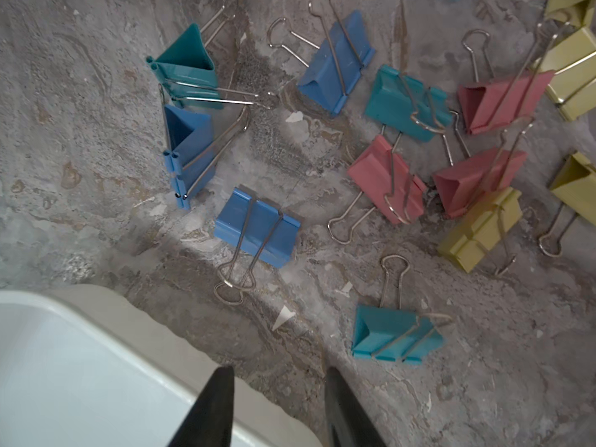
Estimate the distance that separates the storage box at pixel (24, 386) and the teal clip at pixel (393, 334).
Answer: 24 cm
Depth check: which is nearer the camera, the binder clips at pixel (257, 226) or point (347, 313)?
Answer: The binder clips at pixel (257, 226)
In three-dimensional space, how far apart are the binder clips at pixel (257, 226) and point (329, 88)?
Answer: 10 cm
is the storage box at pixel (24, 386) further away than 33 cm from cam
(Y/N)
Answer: N
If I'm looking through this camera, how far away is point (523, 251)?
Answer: 23 cm
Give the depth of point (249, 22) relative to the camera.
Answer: 19 cm
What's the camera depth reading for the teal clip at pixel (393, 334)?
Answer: 18 cm
